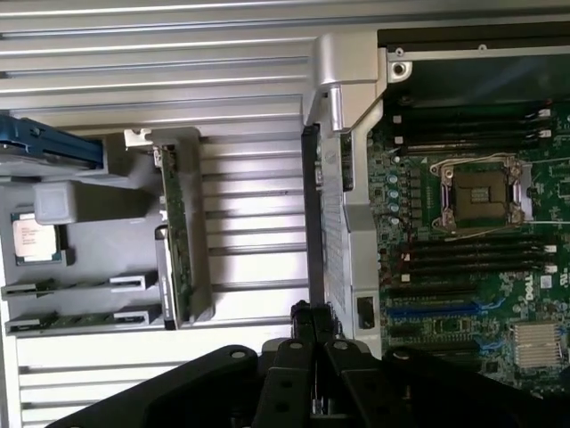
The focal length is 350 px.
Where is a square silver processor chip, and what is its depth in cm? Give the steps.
Position in the image: (36, 242)
Opposite edges: (34, 214), (37, 261)
Size in the image = sqrt((37 - 34)^2 + (261 - 214)^2) = 47 px
Physical size: about 4.8 cm
Depth = focal length * physical size / size in the image = 350 * 4.8 / 47 = 35.7 cm
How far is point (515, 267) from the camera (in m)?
0.36
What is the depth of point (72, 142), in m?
0.29
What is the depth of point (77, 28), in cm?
37.1
